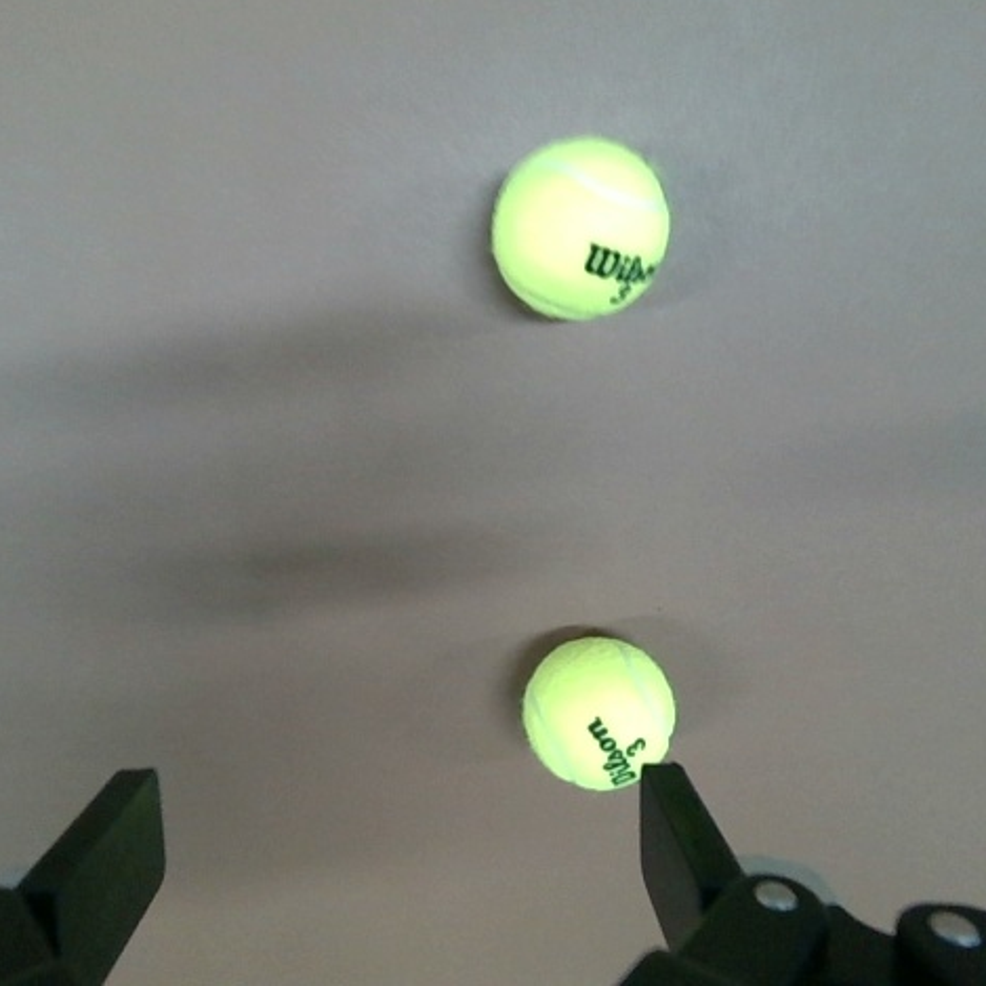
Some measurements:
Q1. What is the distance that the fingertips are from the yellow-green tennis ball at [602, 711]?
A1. 19.9 cm

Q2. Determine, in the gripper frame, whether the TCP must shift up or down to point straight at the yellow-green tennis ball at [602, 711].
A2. down

